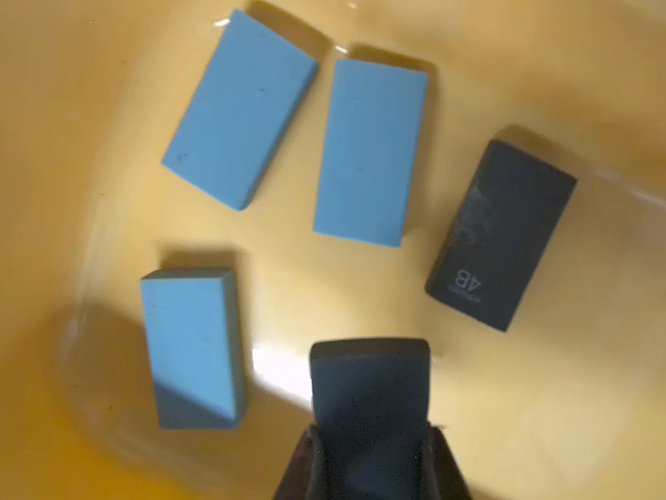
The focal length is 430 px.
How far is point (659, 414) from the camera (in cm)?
13.0
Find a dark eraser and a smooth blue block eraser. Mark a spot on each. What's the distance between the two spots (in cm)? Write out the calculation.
Dark eraser: at (518, 194), depth ≈ 11.5 cm
Smooth blue block eraser: at (257, 77), depth ≈ 11.2 cm
Difference across the image ≈ 7.4 cm
Depth difference = 11.5 − 11.2 = 0.3 cm
Distance = √(difference across the image² + depth difference²) = √(7.4² + 0.3²) = 7.4 cm
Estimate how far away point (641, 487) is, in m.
0.134
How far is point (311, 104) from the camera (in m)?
0.120
